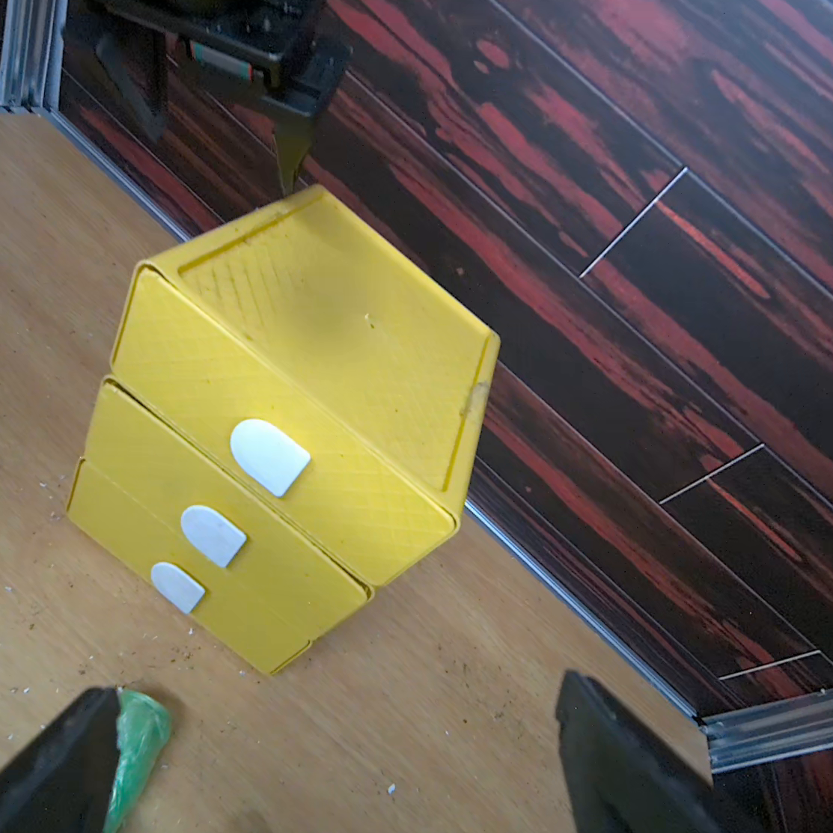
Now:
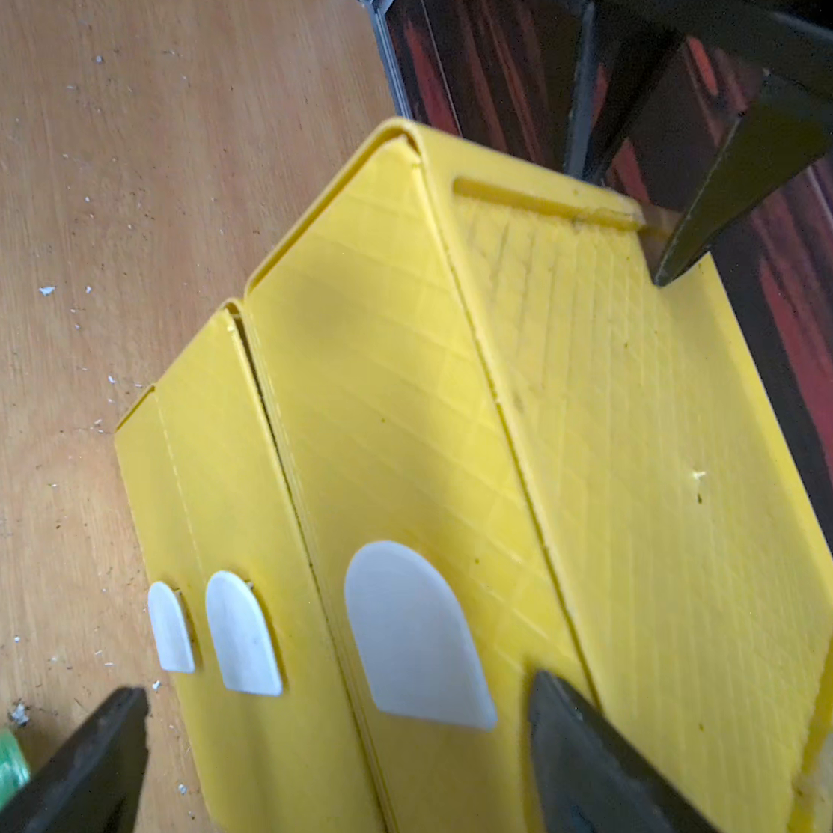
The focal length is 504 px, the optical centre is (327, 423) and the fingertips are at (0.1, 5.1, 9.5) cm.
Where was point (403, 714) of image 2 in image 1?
[286, 489]
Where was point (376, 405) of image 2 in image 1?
[200, 377]
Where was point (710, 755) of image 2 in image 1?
[404, 418]
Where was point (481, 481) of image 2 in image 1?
[255, 376]
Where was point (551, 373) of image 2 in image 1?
[264, 316]
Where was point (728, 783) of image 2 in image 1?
[417, 425]
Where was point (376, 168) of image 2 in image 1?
[142, 285]
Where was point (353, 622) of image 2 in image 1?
[252, 470]
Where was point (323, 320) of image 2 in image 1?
[162, 354]
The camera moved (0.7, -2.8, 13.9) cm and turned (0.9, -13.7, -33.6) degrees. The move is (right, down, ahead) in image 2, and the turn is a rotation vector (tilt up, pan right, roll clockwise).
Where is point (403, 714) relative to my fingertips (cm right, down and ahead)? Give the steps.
Match in image 1: (286, 489)
Lens distortion: small
Corrected for the turn = (286, 489) rotated by (-0.9, 13.7, 33.6) degrees = (368, 497)
Disparity in y = 497 - 714 = -217 px
Pixels from centre = 497 - 423 = 74 px
Depth = (focal length · move down - pixels from centre · move ahead) / disparity = (504 · (-2.8) - 74 · 13.9) / (-217) = (-1411.2 - 1028.6) / (-217) = -2439.8 / (-217) = 11.2 cm
Right of the camera ≈ 1.7 cm
Down from the camera ≈ 6.0 cm
Offset = (right, down, depth) - fingertips = (1.7, 6.0, 11.2) - (0.1, 5.1, 9.5) = (1.6, 0.9, 1.7) cm
Between the fingers? maybe
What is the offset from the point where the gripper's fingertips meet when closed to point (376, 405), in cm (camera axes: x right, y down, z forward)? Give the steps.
Match in image 1: (200, 377)
Lens distortion: small, but non-square pixels can throw off triangulation
Depth ≈ 11.2 cm
Right of the camera = (x - centre x) · depth / focal length = (376 - 327) · 11.2 / 504 = 1.1 cm
Down from the camera = (y - centre y) · depth / focal length = (405 - 423) · 11.2 / 504 = -0.4 cm
Offset = (right, down, depth) - fingertips = (1.1, -0.4, 11.2) - (0.1, 5.1, 9.5) = (1.0, -5.5, 1.7) cm
Between the fingers? no
